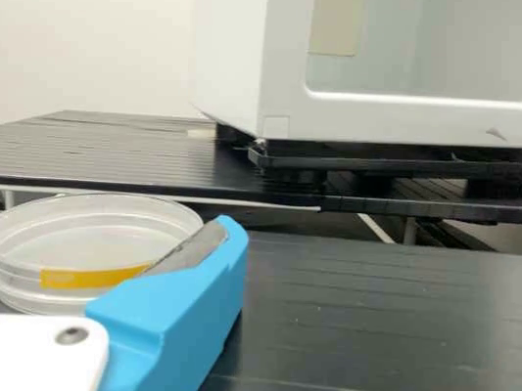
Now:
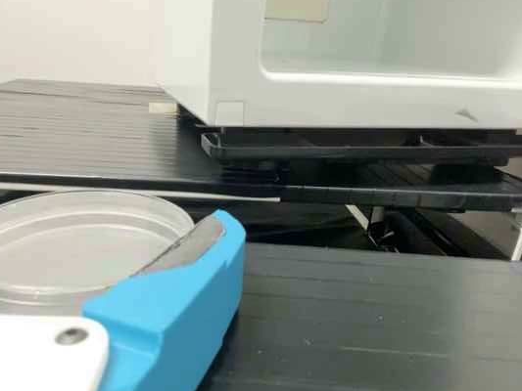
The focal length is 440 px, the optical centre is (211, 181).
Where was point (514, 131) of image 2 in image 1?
out of view
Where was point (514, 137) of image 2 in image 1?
out of view
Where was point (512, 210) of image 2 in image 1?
out of view
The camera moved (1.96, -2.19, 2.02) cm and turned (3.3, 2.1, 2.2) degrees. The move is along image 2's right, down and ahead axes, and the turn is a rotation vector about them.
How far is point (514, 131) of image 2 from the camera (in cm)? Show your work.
Match in image 1: out of view, so can't triangulate
Depth ≈ 35.3 cm
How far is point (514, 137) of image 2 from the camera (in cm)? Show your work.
Match in image 1: out of view, so can't triangulate
Depth ≈ 34.8 cm
